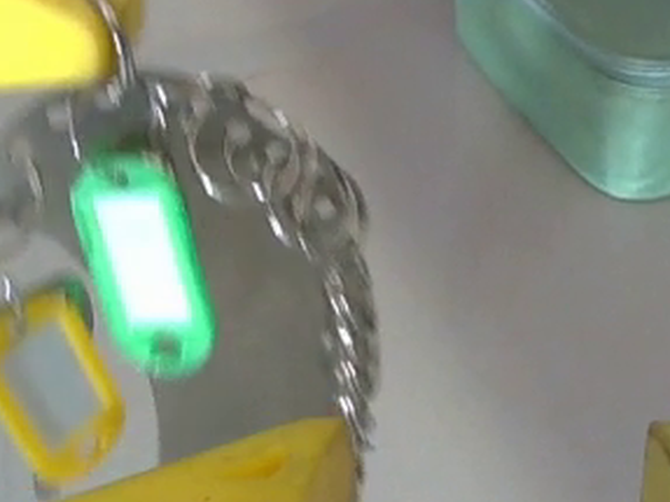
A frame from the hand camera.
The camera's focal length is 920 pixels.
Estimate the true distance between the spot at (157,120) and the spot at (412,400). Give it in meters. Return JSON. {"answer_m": 0.260}
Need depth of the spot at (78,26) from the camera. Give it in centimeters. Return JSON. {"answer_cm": 16.3}
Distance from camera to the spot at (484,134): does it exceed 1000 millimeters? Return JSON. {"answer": false}
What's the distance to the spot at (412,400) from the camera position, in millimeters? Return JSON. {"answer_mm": 412}
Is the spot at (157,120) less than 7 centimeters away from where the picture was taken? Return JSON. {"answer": false}
